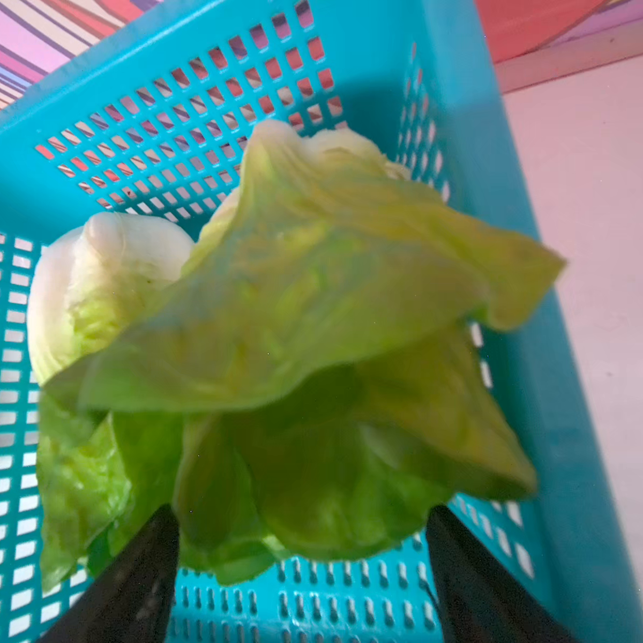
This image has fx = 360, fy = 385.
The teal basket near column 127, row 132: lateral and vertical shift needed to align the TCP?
Left by 97 mm and up by 86 mm
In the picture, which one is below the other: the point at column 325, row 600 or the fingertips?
The point at column 325, row 600
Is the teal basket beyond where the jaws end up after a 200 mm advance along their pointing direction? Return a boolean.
False
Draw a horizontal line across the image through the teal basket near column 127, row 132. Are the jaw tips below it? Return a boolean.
True
